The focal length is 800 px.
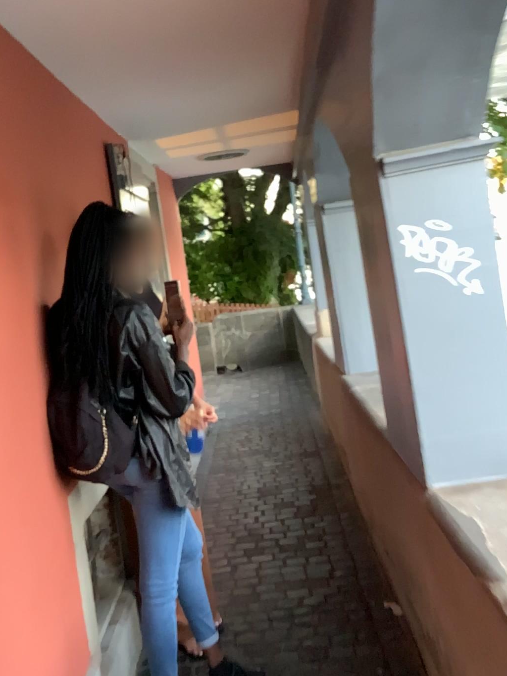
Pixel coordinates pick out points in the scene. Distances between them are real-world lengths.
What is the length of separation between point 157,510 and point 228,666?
31.3 inches

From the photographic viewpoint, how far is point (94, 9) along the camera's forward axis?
2.24 metres

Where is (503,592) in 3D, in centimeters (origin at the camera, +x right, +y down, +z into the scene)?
(49, 49, 160)

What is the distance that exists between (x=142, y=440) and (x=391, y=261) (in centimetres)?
86

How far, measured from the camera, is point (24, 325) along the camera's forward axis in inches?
84.3

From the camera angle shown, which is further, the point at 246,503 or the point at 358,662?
the point at 246,503

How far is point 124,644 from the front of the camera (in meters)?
2.86

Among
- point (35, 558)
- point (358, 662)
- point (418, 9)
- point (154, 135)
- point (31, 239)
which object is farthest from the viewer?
point (154, 135)

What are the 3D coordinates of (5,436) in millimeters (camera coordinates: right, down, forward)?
(-589, 233, 1895)

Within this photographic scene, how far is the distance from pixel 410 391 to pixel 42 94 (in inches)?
62.1

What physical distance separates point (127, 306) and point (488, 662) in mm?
1255

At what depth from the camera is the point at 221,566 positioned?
147 inches

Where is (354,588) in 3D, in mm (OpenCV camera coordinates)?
(417, 1031, 3361)

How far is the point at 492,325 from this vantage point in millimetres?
2179

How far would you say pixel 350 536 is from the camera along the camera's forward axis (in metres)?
3.95

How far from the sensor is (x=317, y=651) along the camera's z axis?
9.43 ft

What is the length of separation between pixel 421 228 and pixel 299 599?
1809mm

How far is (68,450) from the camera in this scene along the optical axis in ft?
7.25

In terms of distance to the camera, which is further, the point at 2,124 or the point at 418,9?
the point at 2,124

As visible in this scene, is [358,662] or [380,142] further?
[358,662]

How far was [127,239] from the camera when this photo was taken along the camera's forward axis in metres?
2.43

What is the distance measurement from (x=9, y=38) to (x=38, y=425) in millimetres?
1163

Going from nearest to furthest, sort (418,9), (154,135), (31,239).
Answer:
(418,9), (31,239), (154,135)
